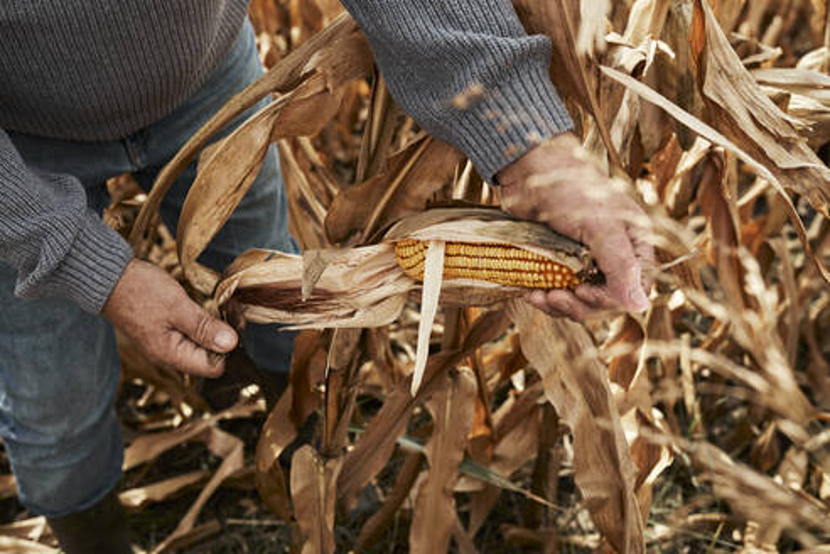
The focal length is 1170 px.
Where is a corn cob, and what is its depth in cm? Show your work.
Position in the image: (488, 264)
Edge pixels: (395, 252), (579, 276)
Span in the image = sqrt((579 - 395)**2 + (276 - 252)**2) = 186 px
Real span ~ 16.0 cm
Distance from the camera = focal length * real span / span in the image = 1170 * 16.0 / 186 = 100.6 cm
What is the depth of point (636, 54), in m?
1.063
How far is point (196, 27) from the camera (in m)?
1.140
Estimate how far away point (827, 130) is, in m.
1.181
